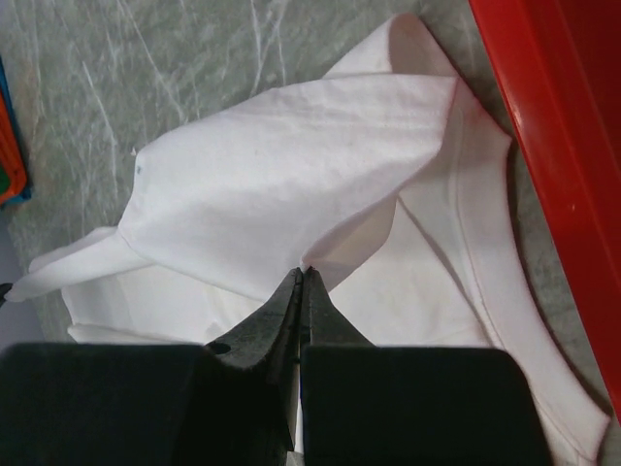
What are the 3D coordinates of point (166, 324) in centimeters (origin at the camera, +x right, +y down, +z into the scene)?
(-16.9, 10.4, 42.3)

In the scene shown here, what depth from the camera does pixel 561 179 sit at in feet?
0.371

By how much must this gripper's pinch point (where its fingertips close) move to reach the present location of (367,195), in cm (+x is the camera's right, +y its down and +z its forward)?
(2.8, -3.5, 3.0)

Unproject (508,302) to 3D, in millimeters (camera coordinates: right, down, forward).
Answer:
(101, 38, 202)

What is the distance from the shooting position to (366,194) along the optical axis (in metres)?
0.179

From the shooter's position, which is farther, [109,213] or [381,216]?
[109,213]

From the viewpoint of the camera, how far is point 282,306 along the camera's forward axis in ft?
0.340

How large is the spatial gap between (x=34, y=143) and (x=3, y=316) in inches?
14.43

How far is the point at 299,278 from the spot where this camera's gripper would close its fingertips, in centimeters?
1.5

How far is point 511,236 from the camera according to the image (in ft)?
0.635

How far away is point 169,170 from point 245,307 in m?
0.140

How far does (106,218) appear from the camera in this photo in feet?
1.503

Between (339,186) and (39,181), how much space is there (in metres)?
0.570

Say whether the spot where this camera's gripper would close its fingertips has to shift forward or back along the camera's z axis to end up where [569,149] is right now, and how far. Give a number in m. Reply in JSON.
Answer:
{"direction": "back", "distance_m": 0.039}

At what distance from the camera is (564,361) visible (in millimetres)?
192

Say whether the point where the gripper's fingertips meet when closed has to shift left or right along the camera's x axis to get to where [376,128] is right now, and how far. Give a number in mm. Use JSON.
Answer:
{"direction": "right", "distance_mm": 32}

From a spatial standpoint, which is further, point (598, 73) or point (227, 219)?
point (227, 219)

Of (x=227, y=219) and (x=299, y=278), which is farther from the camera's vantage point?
(x=227, y=219)

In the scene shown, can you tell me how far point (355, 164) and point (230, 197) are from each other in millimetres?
83

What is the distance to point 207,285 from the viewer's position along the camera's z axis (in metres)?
0.361

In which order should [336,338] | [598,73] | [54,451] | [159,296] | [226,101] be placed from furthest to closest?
[159,296] → [226,101] → [598,73] → [336,338] → [54,451]

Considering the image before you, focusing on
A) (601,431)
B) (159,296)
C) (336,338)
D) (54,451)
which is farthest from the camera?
(159,296)

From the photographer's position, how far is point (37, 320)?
0.730 m

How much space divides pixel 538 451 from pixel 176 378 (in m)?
0.029

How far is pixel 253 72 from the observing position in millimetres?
276

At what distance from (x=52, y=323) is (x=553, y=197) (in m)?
0.784

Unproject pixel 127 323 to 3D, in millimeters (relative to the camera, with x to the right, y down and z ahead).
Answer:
(-243, 118, 482)
